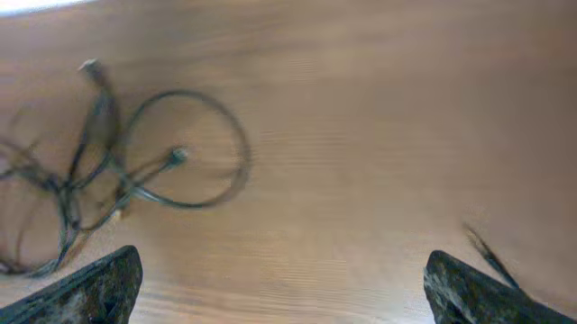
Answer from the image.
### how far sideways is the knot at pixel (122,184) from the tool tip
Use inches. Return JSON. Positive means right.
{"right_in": -8.3}

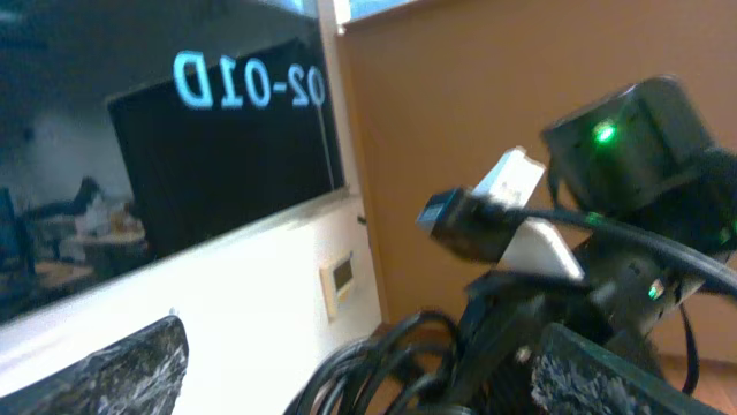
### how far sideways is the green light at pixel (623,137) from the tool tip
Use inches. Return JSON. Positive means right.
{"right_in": 5.4}

